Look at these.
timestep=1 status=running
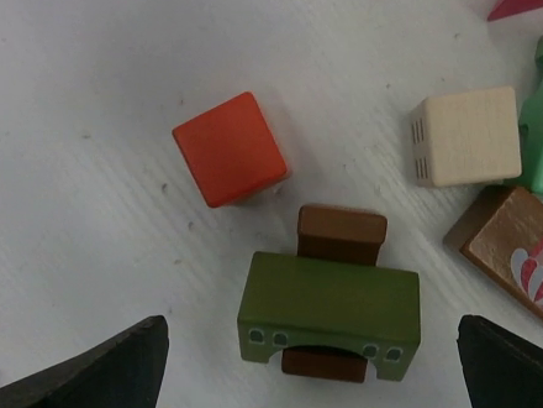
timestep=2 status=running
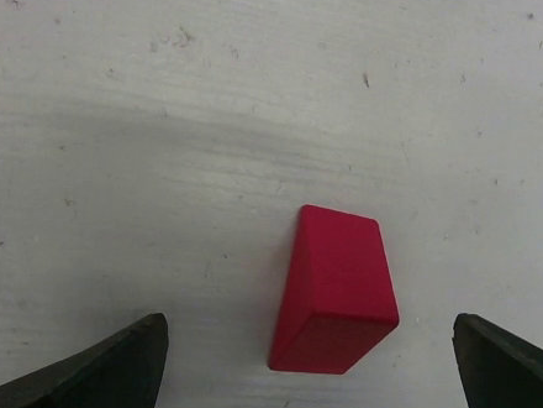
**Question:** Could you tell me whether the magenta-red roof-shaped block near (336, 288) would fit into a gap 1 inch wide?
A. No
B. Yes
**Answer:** A

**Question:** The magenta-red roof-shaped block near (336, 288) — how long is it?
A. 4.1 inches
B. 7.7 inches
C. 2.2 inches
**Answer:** C

